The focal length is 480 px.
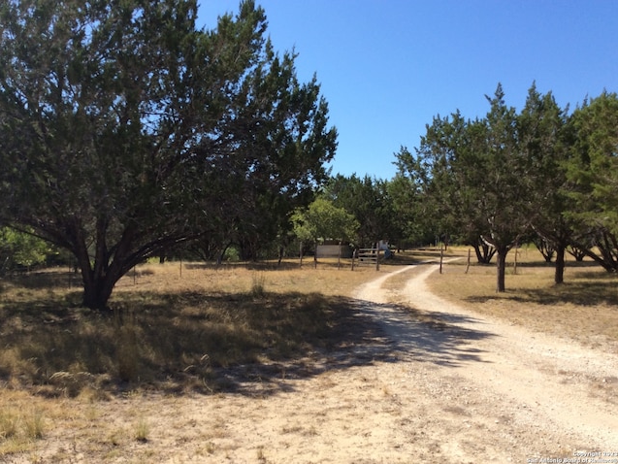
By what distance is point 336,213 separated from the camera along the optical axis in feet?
159

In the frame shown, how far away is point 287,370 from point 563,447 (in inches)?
186

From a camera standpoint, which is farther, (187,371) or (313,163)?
(313,163)

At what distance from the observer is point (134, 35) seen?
1300cm

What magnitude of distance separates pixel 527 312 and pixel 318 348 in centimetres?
817

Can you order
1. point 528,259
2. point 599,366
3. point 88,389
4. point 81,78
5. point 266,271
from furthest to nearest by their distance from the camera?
point 528,259 > point 266,271 > point 81,78 > point 599,366 > point 88,389

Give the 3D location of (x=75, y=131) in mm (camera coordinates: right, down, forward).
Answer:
(-5420, -2327, 11072)

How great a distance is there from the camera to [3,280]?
88.0ft

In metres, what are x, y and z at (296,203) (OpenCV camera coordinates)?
(-0.43, -0.97, 16.17)

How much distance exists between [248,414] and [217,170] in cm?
932

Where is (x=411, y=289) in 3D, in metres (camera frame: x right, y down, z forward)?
(4.86, 2.73, 22.58)

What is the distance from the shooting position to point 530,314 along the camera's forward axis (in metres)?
14.5

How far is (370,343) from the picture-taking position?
10712 mm

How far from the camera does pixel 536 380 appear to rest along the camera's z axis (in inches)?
291

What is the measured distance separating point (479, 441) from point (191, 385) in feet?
14.1

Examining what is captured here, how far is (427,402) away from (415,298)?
1327 cm

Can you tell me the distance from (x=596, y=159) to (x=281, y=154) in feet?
33.7

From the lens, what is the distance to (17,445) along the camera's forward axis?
470 centimetres

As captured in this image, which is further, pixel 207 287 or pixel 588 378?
pixel 207 287

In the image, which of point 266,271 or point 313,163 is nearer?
point 313,163

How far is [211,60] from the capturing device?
13.8m

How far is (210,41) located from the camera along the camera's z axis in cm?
1399

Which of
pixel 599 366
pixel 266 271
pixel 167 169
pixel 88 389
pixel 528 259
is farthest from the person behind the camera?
pixel 528 259
